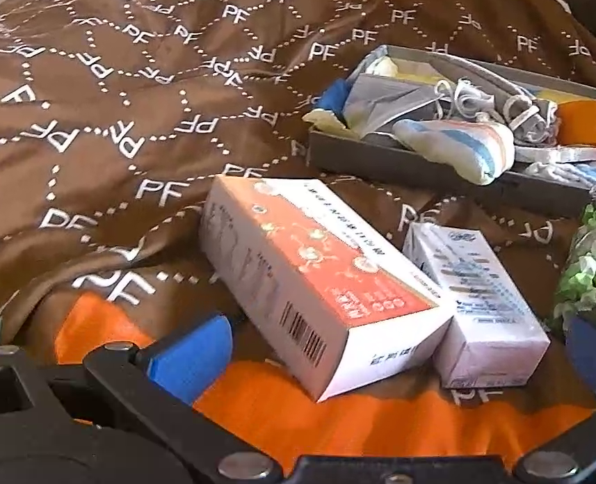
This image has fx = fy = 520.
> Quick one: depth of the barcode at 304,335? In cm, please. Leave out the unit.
22.6
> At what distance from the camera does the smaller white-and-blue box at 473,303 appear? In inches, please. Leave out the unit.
10.4
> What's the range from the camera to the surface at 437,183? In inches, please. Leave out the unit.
15.9
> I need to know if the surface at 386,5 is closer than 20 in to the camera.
nope
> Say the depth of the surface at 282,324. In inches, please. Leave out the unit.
9.3
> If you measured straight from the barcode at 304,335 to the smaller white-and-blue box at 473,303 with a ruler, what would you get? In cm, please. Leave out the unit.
9.8
